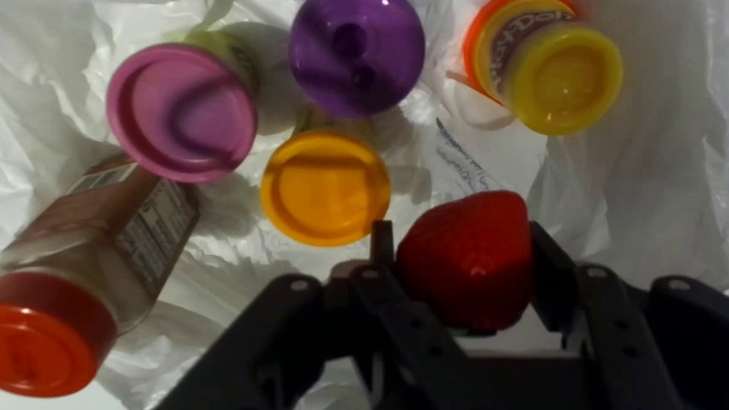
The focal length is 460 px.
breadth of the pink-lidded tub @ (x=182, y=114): 2.0 inches
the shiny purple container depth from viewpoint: 5.8 inches
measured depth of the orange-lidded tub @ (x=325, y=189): 7.1 inches
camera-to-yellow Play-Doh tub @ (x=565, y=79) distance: 6.2 inches
